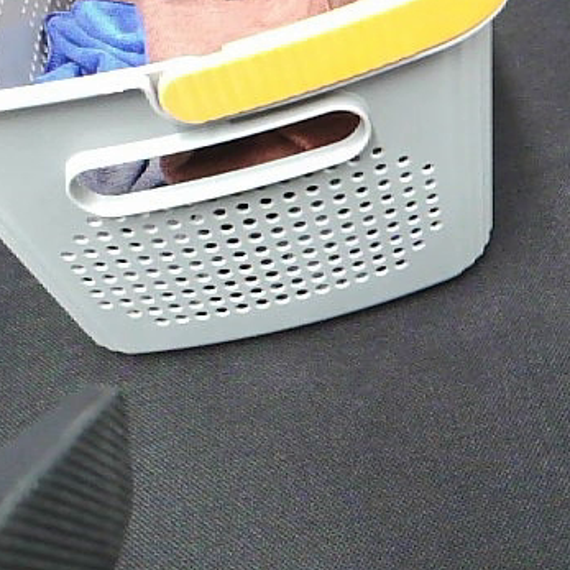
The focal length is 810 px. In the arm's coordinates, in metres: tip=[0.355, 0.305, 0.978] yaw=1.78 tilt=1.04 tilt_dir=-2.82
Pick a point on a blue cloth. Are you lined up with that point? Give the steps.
Blue cloth: pixel (94, 35)
Going straight down, the gripper lands: below the image
Offset right in the image ≈ -0.188 m
Offset up in the image ≈ 0.344 m
Image right, in the arm's axes = (cos(yaw), sin(yaw)) = (cos(1.78), sin(1.78)) = (-0.208, 0.978)
Image up, in the arm's axes = (-sin(yaw), cos(yaw)) = (-0.978, -0.208)
Move = offset right × image right + offset up × image up = -0.188 × (-0.208, 0.978) + 0.344 × (-0.978, -0.208) = (-0.297, -0.255) m
New position = tip + move = (0.355, 0.305) + (-0.297, -0.255) = (0.058, 0.050) m
Distance to move = √((-0.297)² + (-0.255)²) = 0.391 m
Lined up (within 0.02 m)? 0.391 ≥ 0.02, so no
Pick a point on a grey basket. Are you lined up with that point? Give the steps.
Grey basket: pixel (296, 240)
Going straight down, the gripper lands: below the image
Offset right in the image ≈ -0.057 m
Offset up in the image ≈ 0.180 m
Image right, in the arm's axes = (cos(yaw), sin(yaw)) = (cos(1.78), sin(1.78)) = (-0.208, 0.978)
Image up, in the arm's axes = (-sin(yaw), cos(yaw)) = (-0.978, -0.208)
Move = offset right × image right + offset up × image up = -0.057 × (-0.208, 0.978) + 0.180 × (-0.978, -0.208) = (-0.164, -0.093) m
New position = tip + move = (0.355, 0.305) + (-0.164, -0.093) = (0.191, 0.212) m
Distance to move = √((-0.164)² + (-0.093)²) = 0.189 m
Lined up (within 0.02 m)? 0.189 ≥ 0.02, so no
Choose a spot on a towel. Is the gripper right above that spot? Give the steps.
Towel: pixel (204, 0)
Going straight down, the gripper lands: below the image
Offset right in the image ≈ -0.119 m
Offset up in the image ≈ 0.355 m
Image right, in the arm's axes = (cos(yaw), sin(yaw)) = (cos(1.78), sin(1.78)) = (-0.208, 0.978)
Image up, in the arm's axes = (-sin(yaw), cos(yaw)) = (-0.978, -0.208)
Move = offset right × image right + offset up × image up = -0.119 × (-0.208, 0.978) + 0.355 × (-0.978, -0.208) = (-0.322, -0.190) m
New position = tip + move = (0.355, 0.305) + (-0.322, -0.190) = (0.033, 0.115) m
Distance to move = √((-0.322)² + (-0.190)²) = 0.374 m
Lined up (within 0.02 m)? 0.374 ≥ 0.02, so no
